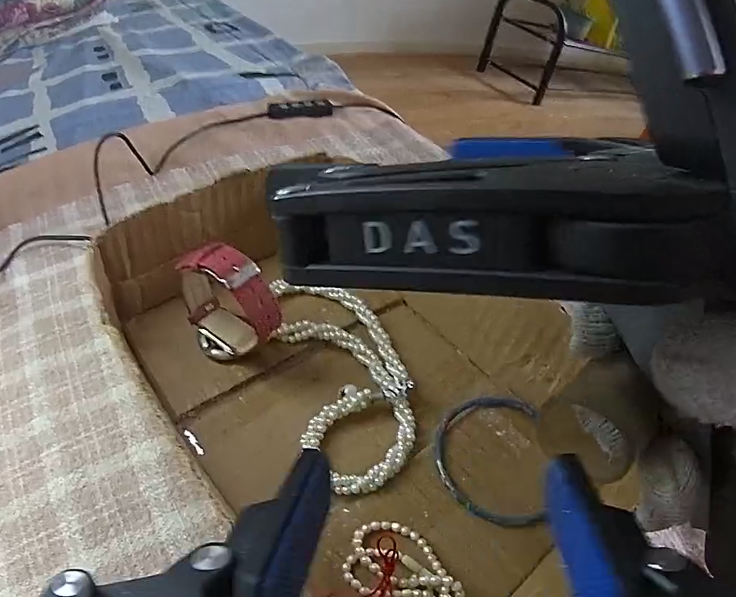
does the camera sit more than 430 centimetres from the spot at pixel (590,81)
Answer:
No
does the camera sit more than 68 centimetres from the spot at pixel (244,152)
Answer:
No
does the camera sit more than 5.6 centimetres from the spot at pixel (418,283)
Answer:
Yes
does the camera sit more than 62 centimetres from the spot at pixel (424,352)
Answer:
No
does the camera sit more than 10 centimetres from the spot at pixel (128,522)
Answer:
Yes
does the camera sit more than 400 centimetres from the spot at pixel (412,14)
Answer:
No
